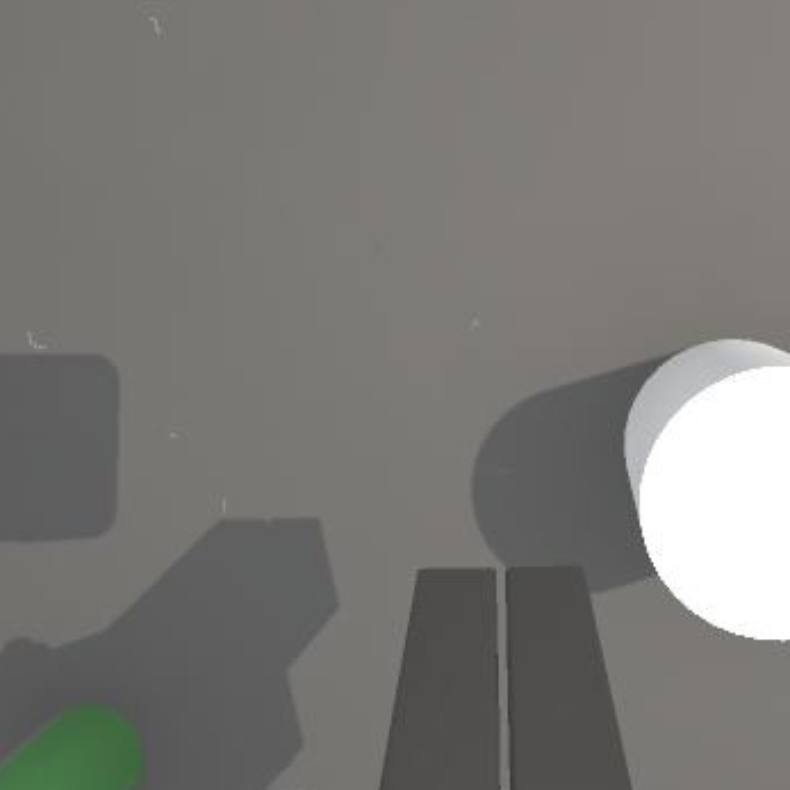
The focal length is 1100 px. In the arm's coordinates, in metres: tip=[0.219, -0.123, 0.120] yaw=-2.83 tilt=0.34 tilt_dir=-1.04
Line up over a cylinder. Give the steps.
Cylinder: pixel (770, 490)
Going straight down, the gripper lands at: (532, 486)
Gap right in the picture ≈ 0.035 m
Gap up in the picture ≈ 0.010 m
Picture right, in the arm's axes = (cos(yaw), sin(yaw)) = (cos(-2.83), sin(-2.83)) = (-0.952, -0.307)
Picture up, in the arm's axes = (-sin(yaw), cos(yaw)) = (0.307, -0.952)
Move = gap right × picture right + gap up × picture up = 0.035 × (-0.952, -0.307) + 0.010 × (0.307, -0.952) = (-0.030, -0.020) m
Target = tip + move = (0.219, -0.123) + (-0.030, -0.020) = (0.189, -0.143) m
Length of the move = √((-0.030)² + (-0.020)²) = 0.036 m
Lined up before the move (within 0.02 m)? 0.036 ≥ 0.02, so no
